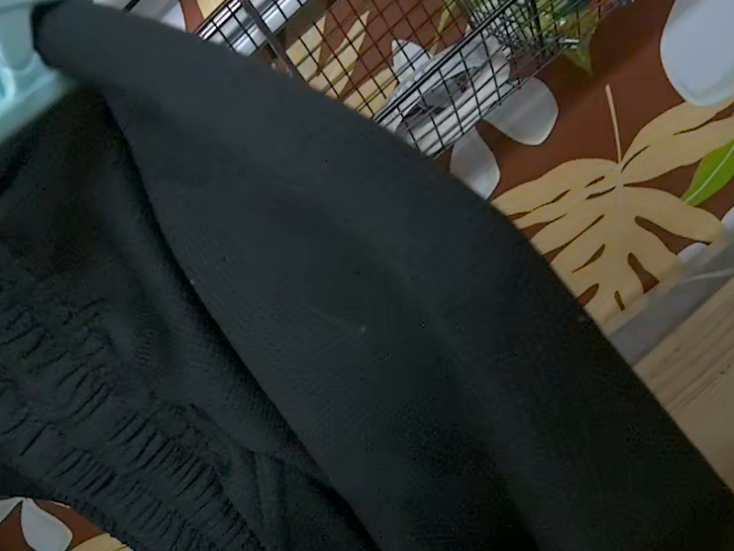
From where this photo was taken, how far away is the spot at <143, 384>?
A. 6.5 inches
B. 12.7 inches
A. 6.5 inches
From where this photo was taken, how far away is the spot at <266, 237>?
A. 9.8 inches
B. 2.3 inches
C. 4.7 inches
C. 4.7 inches
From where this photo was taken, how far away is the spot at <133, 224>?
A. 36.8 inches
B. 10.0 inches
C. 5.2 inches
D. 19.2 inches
C. 5.2 inches
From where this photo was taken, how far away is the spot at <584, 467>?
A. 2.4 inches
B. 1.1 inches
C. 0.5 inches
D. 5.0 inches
D. 5.0 inches
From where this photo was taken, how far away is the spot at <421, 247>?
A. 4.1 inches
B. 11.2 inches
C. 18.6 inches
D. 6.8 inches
A. 4.1 inches
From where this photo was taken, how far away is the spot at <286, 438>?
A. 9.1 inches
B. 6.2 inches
B. 6.2 inches
